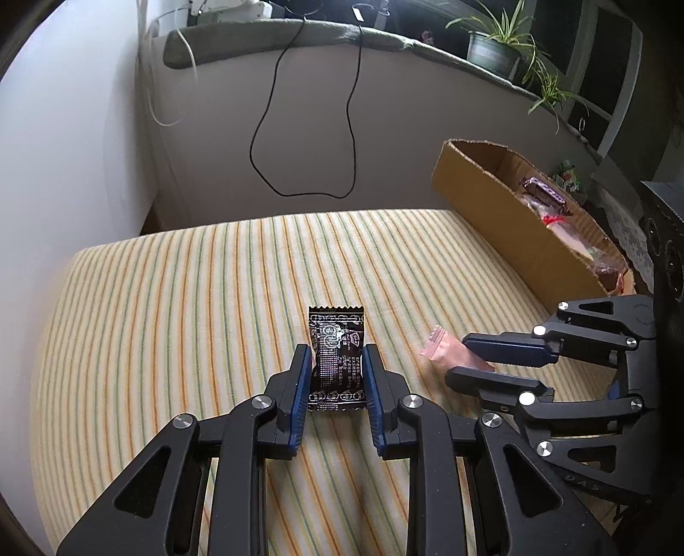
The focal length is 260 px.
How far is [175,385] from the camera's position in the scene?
112mm

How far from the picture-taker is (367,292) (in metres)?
0.17

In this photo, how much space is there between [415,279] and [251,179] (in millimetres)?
408

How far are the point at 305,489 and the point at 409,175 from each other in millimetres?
621

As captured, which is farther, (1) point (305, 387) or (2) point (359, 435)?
(2) point (359, 435)

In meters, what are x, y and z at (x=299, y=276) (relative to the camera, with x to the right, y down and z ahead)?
(-0.025, -0.005, 0.171)

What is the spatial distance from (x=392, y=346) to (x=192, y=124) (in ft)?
1.52

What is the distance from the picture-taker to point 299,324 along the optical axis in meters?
0.15

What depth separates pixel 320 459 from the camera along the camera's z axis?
104mm

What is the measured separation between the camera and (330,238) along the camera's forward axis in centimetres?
19.8

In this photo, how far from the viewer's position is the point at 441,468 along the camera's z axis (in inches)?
1.93

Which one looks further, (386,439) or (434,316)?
(434,316)

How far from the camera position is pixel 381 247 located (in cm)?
20.1

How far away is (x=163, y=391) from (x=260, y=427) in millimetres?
80

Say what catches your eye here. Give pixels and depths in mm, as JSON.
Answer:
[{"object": "black packet", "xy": [337, 357], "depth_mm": 117}]

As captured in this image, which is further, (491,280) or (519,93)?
(519,93)

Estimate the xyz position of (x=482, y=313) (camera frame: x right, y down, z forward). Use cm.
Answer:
(10.9, 2.2, 17.5)

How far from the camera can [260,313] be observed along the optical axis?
0.15 meters
